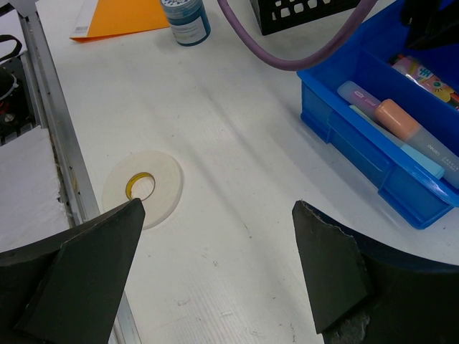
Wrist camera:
How far do the fingertips need to slide left or right to match up with the blue-topped container at <185, 18>?
1. left by 6.5 cm 2. right by 6.5 cm
1
would 20 cm of forward travel leave the gripper short of the blue-topped container at <185, 18>
1. No 2. Yes
2
